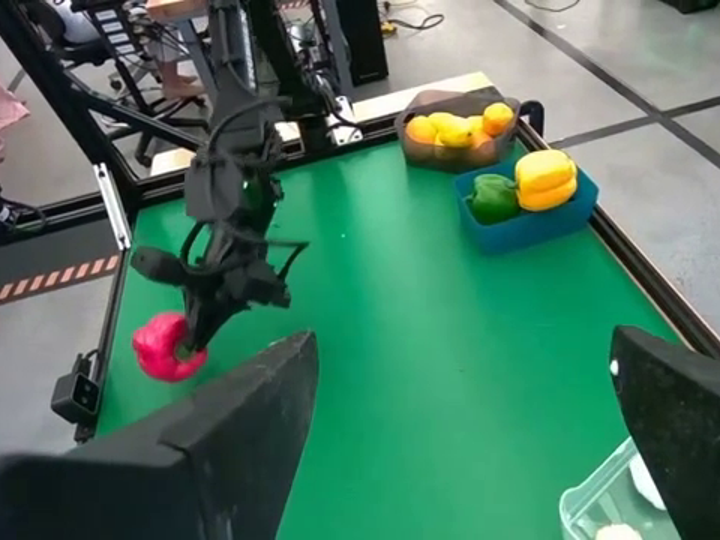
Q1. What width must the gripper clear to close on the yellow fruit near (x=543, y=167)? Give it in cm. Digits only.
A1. 5.7

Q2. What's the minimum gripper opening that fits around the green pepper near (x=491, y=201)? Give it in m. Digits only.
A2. 0.064

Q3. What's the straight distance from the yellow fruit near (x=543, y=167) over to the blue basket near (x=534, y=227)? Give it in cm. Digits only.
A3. 8.7

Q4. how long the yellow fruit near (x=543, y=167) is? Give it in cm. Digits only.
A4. 8.3

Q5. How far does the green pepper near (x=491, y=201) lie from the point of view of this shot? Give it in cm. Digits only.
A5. 65.1

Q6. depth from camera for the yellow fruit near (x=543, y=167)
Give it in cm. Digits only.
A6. 64.1

